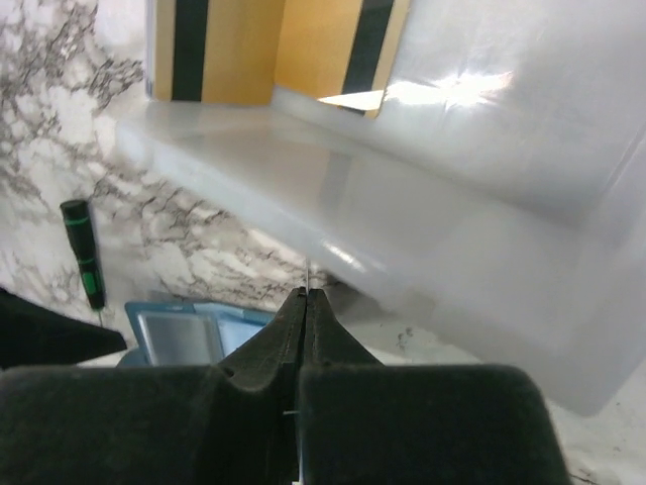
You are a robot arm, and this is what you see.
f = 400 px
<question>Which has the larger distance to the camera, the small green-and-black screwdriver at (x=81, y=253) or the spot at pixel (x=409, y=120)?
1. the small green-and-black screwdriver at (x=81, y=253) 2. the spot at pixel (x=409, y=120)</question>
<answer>1</answer>
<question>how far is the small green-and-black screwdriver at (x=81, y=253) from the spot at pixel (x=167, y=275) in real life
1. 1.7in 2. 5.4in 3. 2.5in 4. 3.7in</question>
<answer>4</answer>
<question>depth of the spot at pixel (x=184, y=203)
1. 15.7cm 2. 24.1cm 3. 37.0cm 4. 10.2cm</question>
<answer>2</answer>
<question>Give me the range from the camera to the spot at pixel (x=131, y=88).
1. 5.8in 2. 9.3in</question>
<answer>2</answer>
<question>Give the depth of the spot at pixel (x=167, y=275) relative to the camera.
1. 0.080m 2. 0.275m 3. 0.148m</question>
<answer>2</answer>
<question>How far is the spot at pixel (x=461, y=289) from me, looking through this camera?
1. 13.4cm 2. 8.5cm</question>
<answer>2</answer>
